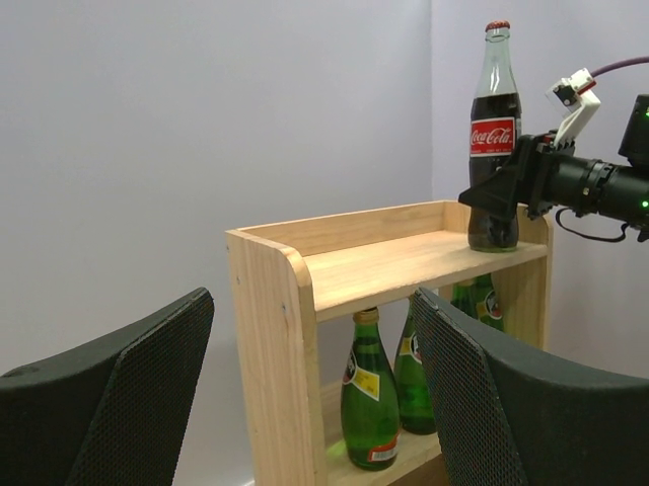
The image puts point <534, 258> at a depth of 0.562 metres.
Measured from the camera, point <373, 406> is 0.425 metres away.
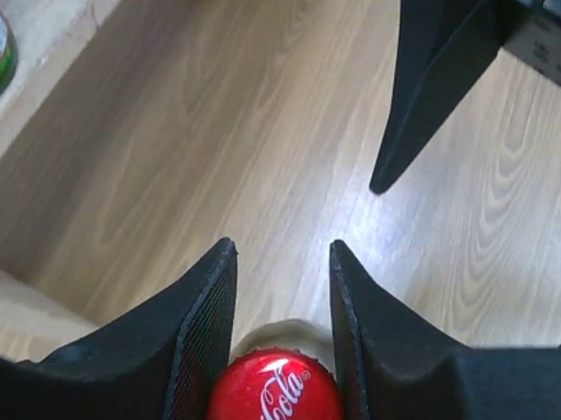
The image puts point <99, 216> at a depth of 0.451 metres.
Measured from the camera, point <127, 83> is 0.495 metres away.
